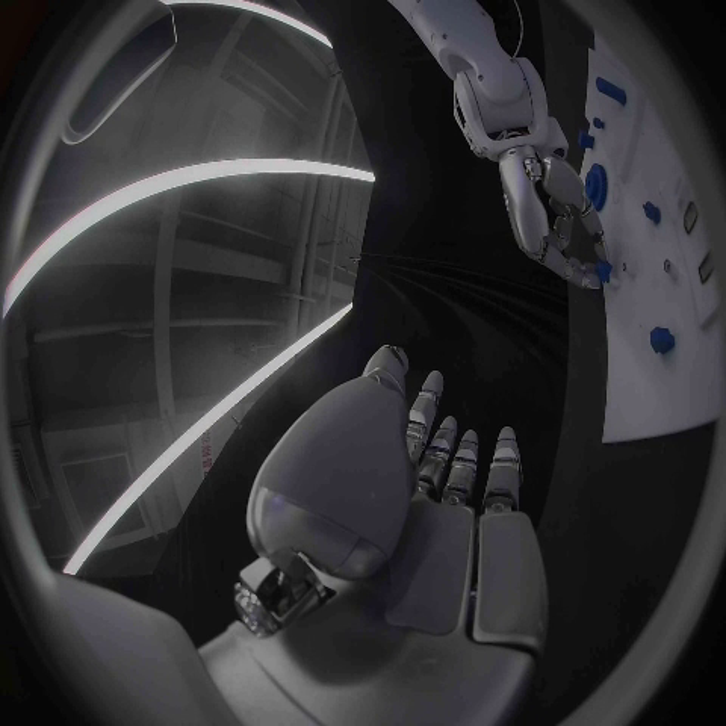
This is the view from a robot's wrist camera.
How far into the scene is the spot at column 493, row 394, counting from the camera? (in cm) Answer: Approximately 79.1 cm.
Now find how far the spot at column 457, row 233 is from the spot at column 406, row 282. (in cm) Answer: Approximately 40.4 cm.
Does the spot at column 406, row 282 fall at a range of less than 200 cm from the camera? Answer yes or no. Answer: Yes.
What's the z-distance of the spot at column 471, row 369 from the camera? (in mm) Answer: Approximately 882 mm.
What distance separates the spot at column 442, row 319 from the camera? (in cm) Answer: Approximately 103.8 cm.
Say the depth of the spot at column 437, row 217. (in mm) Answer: Approximately 1150 mm.
